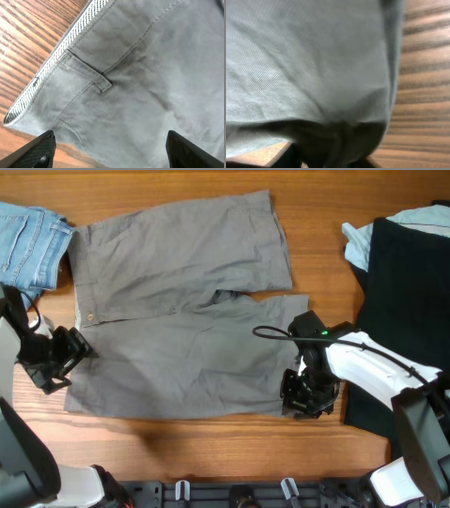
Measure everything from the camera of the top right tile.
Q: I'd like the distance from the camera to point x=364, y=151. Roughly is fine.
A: 7 cm.
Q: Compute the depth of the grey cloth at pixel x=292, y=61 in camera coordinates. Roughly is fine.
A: 5 cm.
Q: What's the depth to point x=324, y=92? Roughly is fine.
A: 6 cm.
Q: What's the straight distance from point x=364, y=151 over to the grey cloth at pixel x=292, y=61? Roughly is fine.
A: 5 cm.
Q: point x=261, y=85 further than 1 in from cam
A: Yes.
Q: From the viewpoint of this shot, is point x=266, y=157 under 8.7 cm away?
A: No.
